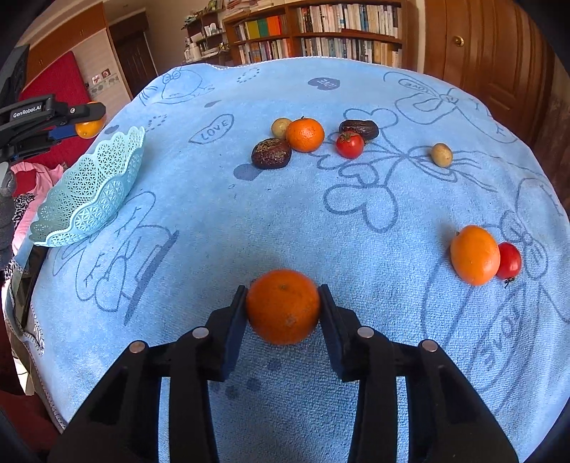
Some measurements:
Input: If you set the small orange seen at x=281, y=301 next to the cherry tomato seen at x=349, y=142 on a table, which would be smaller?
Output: The cherry tomato
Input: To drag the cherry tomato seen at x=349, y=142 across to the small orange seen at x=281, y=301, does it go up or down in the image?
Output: Down
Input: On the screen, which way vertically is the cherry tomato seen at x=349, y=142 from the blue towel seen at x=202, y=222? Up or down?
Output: Up
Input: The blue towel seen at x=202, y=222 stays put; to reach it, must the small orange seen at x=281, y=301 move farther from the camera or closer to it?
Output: Farther
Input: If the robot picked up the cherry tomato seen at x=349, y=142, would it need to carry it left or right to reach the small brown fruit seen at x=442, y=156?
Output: Right
